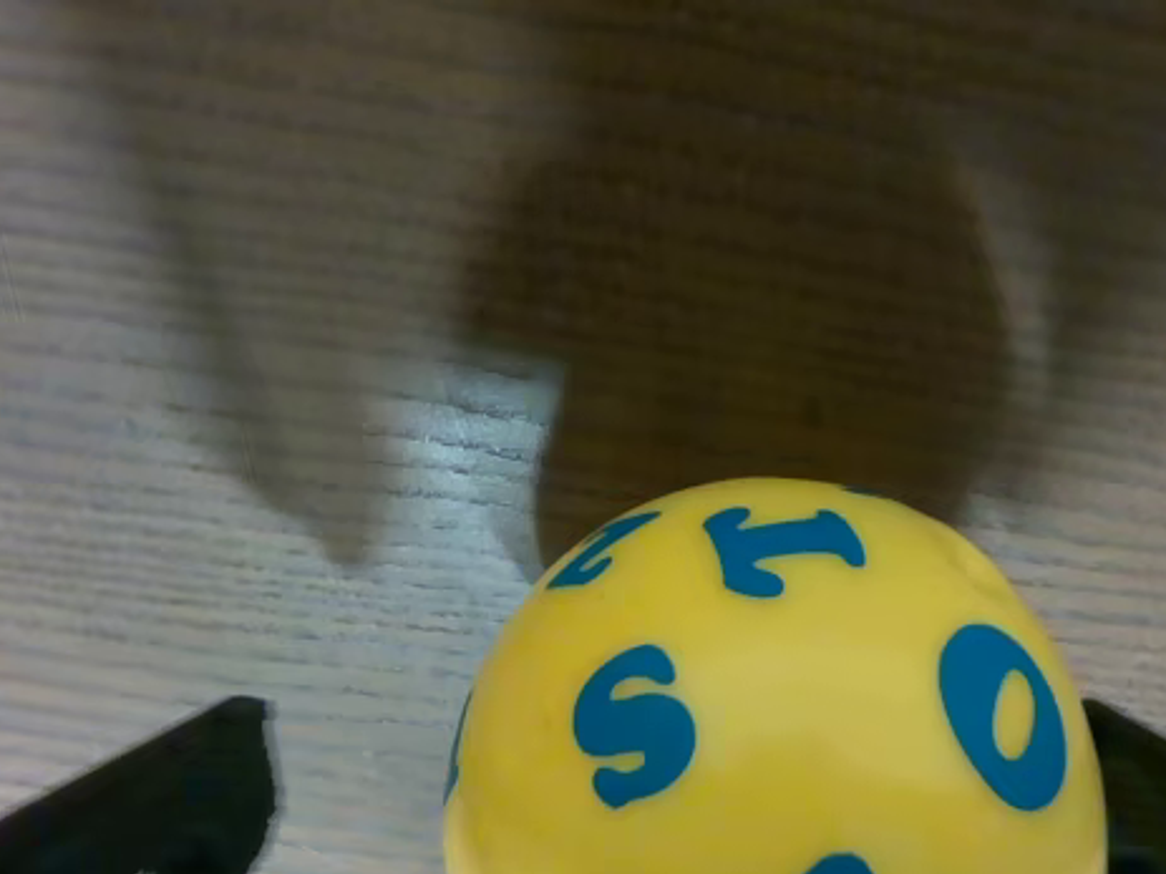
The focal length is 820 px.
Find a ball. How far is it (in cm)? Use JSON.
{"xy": [776, 721], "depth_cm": 6.3}
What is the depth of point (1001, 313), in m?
0.095
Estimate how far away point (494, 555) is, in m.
0.113
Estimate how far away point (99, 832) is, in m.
0.067
